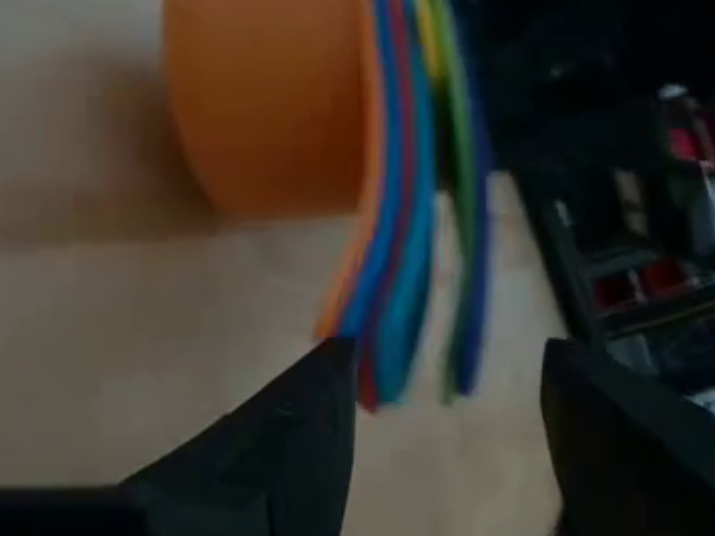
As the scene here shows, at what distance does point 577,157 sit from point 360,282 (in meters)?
0.125

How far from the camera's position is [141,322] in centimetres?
17.2

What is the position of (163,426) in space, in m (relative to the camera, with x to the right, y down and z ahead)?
(-0.049, 0.040, 0.167)

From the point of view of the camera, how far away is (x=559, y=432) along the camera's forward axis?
3.65 inches

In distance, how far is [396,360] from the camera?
0.449 ft

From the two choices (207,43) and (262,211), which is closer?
(207,43)

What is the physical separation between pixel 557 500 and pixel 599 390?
0.422 m

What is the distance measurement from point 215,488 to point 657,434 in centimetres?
4.5

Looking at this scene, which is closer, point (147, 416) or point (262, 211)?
point (147, 416)

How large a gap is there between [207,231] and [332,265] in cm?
7.4

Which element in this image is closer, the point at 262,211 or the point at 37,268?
the point at 37,268

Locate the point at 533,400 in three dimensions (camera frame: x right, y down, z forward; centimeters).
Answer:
(13.0, 9.8, 47.7)

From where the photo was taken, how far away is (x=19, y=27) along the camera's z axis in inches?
6.47

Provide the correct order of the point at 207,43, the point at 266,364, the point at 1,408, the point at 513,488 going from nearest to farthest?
the point at 1,408 → the point at 207,43 → the point at 266,364 → the point at 513,488

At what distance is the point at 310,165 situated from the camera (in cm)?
17.0

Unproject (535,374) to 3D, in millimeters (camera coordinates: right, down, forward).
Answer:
(140, 84, 507)

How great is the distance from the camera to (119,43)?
196mm

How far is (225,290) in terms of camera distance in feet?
0.672

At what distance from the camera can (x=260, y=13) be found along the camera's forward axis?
0.524ft

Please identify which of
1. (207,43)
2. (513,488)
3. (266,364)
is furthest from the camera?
(513,488)

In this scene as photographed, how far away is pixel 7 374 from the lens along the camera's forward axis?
13.6 cm

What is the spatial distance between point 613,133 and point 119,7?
165 mm

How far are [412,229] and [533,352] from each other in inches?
15.98
